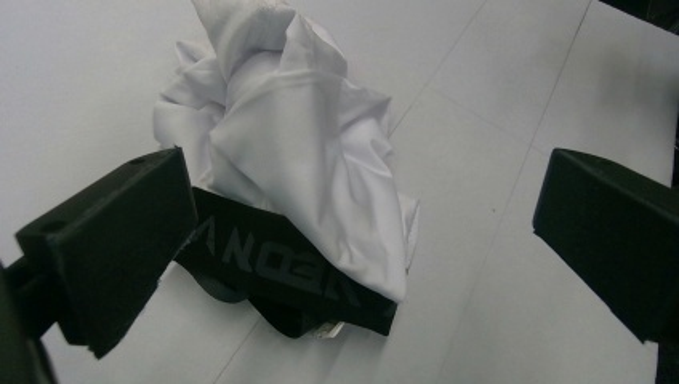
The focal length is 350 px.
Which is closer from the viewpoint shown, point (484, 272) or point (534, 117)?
point (484, 272)

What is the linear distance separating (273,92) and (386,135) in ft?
0.380

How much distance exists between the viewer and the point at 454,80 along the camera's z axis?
28.0cm

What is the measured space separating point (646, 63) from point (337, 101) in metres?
0.343

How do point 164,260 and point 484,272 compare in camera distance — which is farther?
point 484,272

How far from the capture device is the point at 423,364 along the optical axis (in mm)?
174

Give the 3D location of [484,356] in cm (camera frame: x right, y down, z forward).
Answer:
(7.7, 8.7, 18.1)

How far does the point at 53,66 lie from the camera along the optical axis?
227 millimetres

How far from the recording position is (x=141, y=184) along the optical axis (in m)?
0.069

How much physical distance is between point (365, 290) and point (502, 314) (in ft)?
0.296

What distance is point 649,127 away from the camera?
29.3 centimetres

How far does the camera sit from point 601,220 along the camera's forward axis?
7.1 centimetres

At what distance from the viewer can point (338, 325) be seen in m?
0.151

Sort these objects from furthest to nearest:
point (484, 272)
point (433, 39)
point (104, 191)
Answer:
point (433, 39) > point (484, 272) > point (104, 191)

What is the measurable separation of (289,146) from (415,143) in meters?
0.135

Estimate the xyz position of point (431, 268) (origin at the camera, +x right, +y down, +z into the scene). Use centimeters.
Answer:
(5.4, 4.4, 20.0)

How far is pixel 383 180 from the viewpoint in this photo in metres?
0.200

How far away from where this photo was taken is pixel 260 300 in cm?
16.6

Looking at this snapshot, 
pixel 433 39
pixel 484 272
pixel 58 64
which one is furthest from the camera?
pixel 433 39

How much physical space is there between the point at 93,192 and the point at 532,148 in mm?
276

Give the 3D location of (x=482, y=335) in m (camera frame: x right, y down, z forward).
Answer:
(0.078, 0.078, 0.186)

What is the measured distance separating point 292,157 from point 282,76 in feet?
0.097

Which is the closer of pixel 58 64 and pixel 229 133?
pixel 229 133
